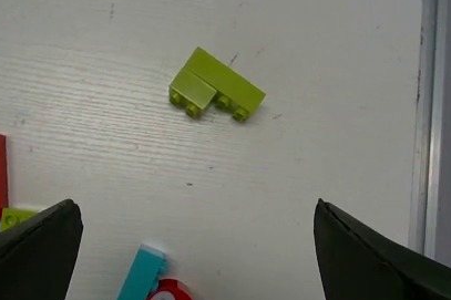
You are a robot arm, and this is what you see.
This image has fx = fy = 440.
1. To reach the metal rail located at <431, 57>, does the teal brick located at <135, 291> need to go left or right, judging by the image?
Right
2. When the lime stepped brick located at <215, 84> is moved to the teal brick located at <135, 291>, is the motion up or down in the image?
Down
3. If the lime stepped brick located at <215, 84> were picked up and set down at the metal rail located at <431, 57>, which way would it have moved across the image: left or right?
Right
4. Which is it in the photo: is the teal brick located at <135, 291> up or down from the metal rail located at <431, 57>?
Down
